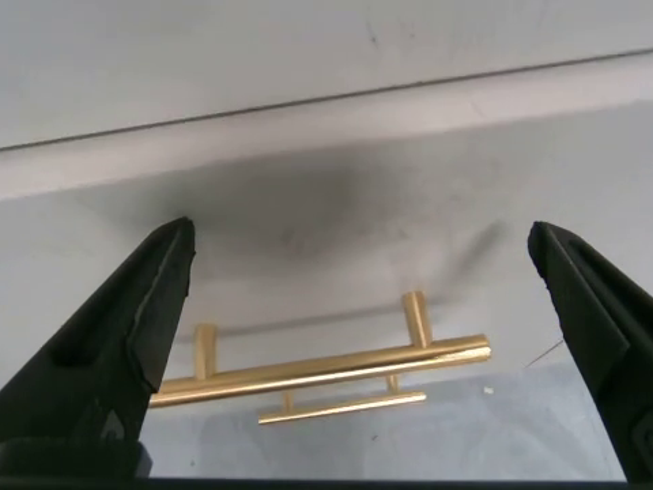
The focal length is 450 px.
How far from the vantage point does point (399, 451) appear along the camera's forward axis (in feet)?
1.92

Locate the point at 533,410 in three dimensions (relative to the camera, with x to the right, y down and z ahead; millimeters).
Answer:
(279, 223, 593)

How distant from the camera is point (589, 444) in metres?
0.57

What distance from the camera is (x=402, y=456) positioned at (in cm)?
58.1

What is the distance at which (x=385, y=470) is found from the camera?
0.57 metres

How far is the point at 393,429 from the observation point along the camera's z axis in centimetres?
58.9

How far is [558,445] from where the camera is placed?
1.876ft

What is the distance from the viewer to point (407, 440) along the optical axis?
0.59 metres

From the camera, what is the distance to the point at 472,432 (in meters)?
0.59

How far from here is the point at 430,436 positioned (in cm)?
58.9
